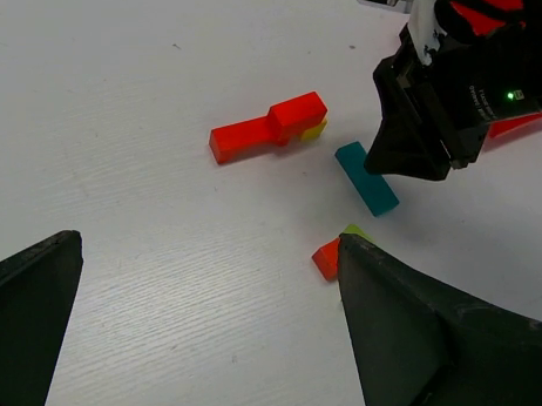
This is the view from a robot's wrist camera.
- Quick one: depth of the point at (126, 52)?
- 474 millimetres.
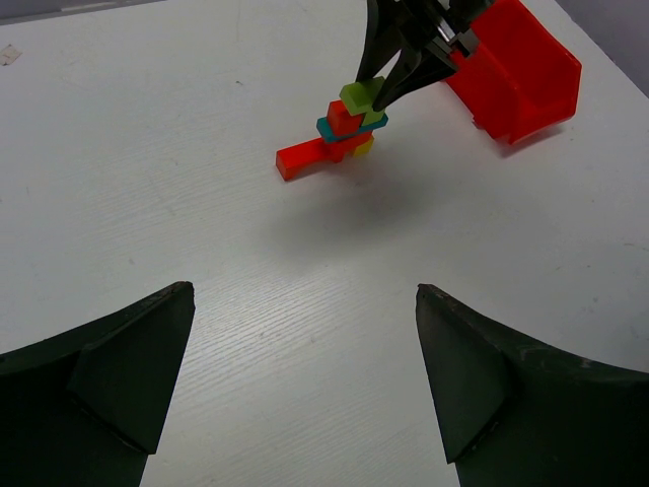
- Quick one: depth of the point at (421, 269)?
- 431 millimetres.
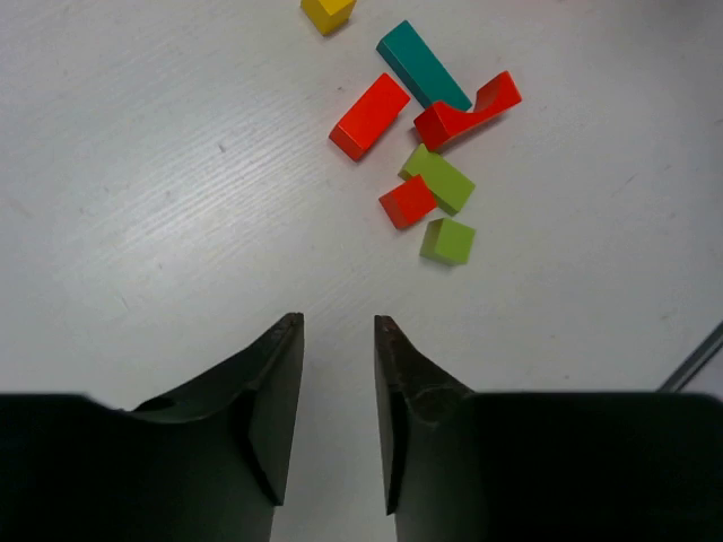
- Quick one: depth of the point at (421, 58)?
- 304 millimetres.
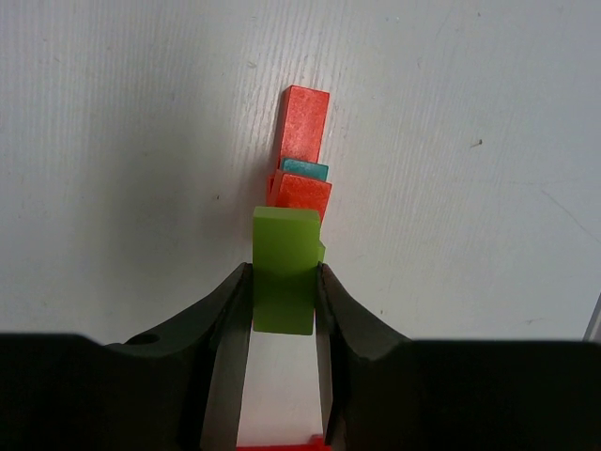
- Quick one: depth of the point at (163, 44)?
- 225 millimetres.
